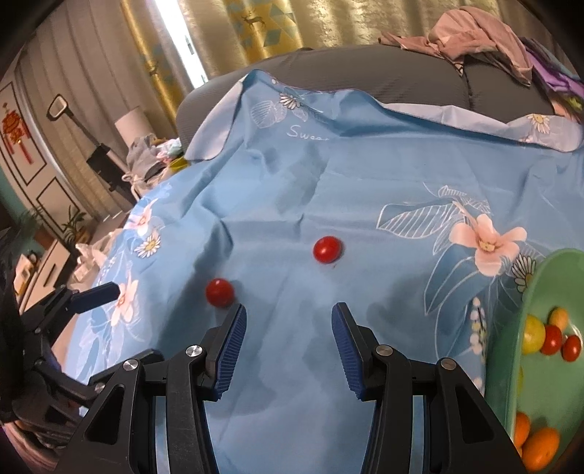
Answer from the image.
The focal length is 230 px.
[request] Is the red tomato located at (327, 249) narrow enough for the fingers, given they open to 2 inches? True or false?
[reply] true
[request] How far should the blue cloth located at (410, 193) move left/right, up/down and forward/back, in the camera's frame, to reach where the red tomato located at (327, 249) is?
[reply] left by 4.6 inches, down by 2.8 inches, back by 1.2 inches
